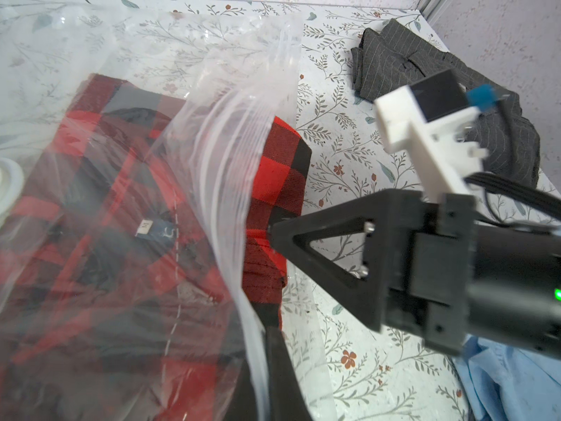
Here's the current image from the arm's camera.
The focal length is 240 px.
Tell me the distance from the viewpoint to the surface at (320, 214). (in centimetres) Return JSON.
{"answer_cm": 13.6}
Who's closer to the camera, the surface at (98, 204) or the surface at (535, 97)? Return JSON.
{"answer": "surface at (98, 204)"}
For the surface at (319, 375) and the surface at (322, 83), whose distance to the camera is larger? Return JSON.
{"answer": "surface at (322, 83)"}
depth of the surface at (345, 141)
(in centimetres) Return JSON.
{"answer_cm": 29.1}
